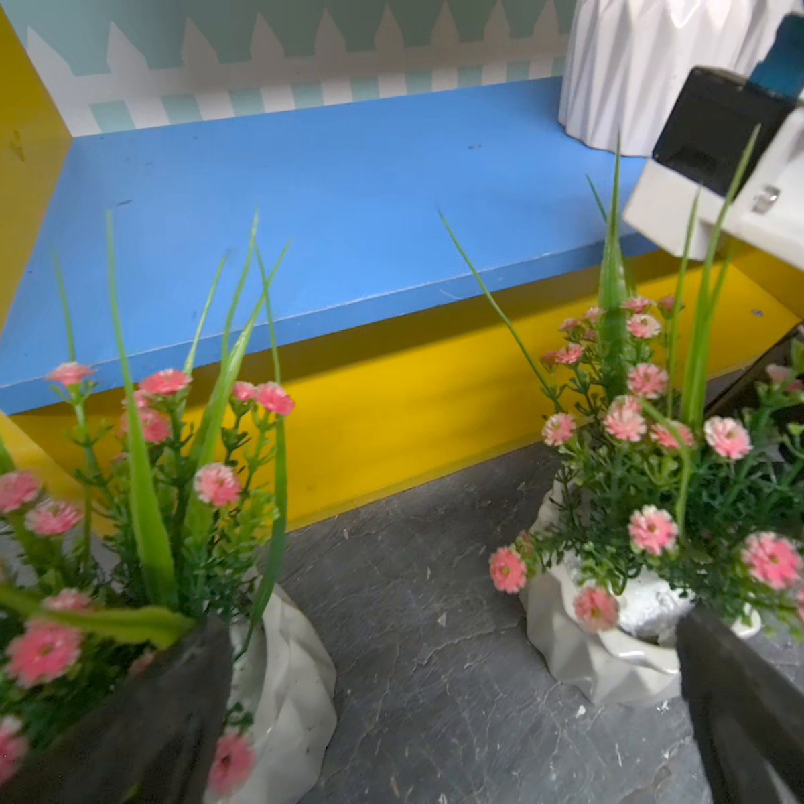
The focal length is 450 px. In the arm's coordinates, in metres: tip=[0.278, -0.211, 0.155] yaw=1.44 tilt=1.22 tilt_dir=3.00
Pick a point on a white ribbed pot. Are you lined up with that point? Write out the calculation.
White ribbed pot: pixel (281, 688)
Spot straight below the gripper: (441, 745)
Gap right in the picture ≈ -0.054 m
Gap up in the picture ≈ 0.006 m
Picture right, in the arm's axes = (cos(yaw), sin(yaw)) = (cos(1.44), sin(1.44)) = (0.130, 0.991)
Picture up, in the arm's axes = (-sin(yaw), cos(yaw)) = (-0.991, 0.130)
Move = gap right · picture right + gap up · picture up = -0.054 · (0.130, 0.991) + 0.006 · (-0.991, 0.130) = (-0.013, -0.053) m
Goal = tip + move = (0.278, -0.211) + (-0.013, -0.053) = (0.265, -0.264) m
Length of the move = √((-0.013)² + (-0.053)²) = 0.055 m
Lined up (within 0.02 m)? 0.055 ≥ 0.02, so no
